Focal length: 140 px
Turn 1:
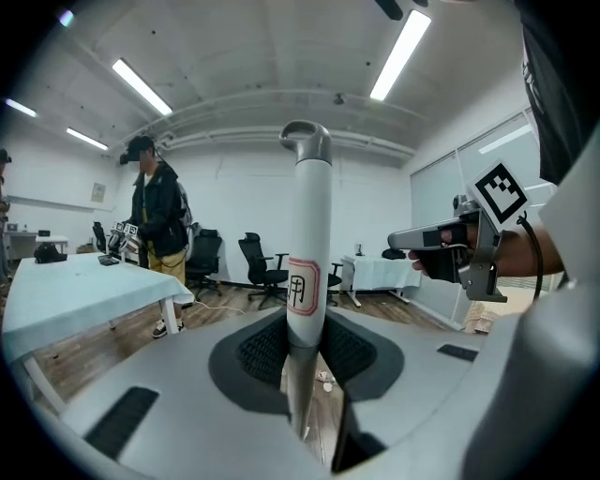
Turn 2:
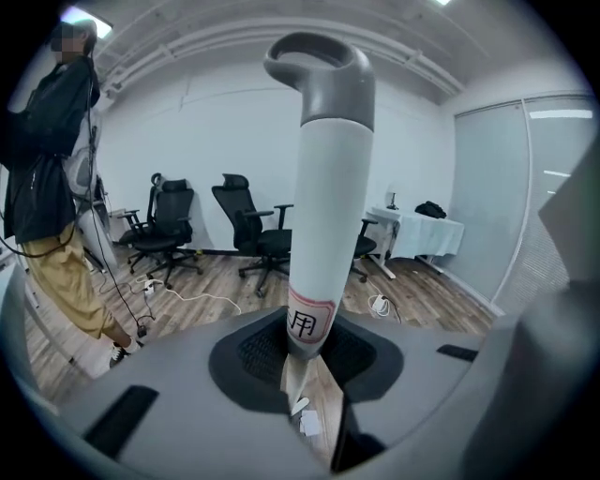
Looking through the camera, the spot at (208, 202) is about 1.5 m away.
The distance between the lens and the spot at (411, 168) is 1.6 m.
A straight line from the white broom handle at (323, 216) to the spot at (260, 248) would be 1.1 m long.
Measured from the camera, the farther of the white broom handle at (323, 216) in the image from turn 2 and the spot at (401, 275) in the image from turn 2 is the spot at (401, 275) in the image from turn 2.
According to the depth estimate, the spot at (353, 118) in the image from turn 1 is 2.0 m from the camera.
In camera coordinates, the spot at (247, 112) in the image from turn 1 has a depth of 2.1 m.
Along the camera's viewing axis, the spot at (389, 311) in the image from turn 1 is 1.8 m out.
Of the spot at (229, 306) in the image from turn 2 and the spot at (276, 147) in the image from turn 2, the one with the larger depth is the spot at (276, 147) in the image from turn 2.
